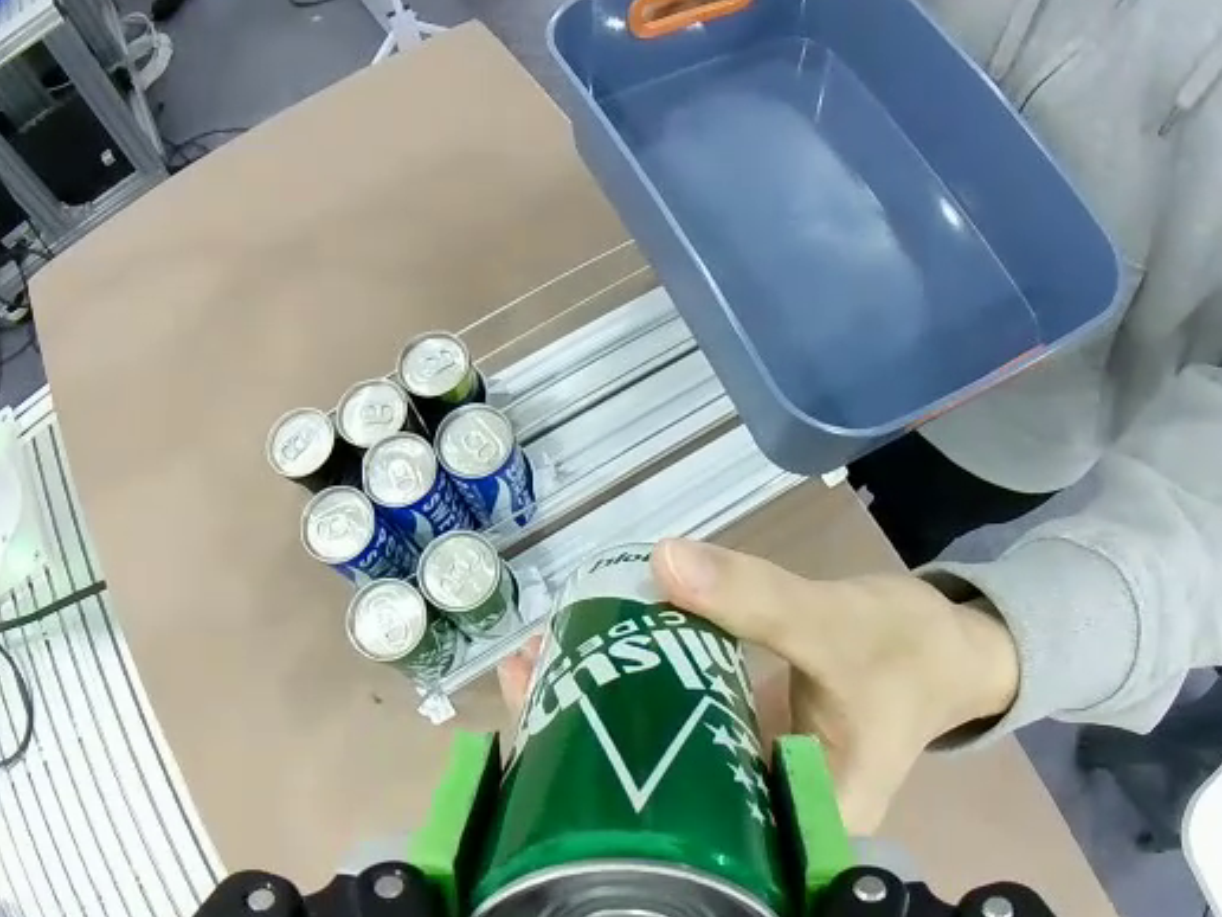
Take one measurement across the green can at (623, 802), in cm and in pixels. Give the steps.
True size ~ 4.0 cm
Opposite edges: (496, 808), (768, 796)
Size in pixels = sqrt((768 - 496)**2 + (808 - 796)**2) = 272 px
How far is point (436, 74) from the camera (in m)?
0.812
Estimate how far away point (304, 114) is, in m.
0.808
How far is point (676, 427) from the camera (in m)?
0.686
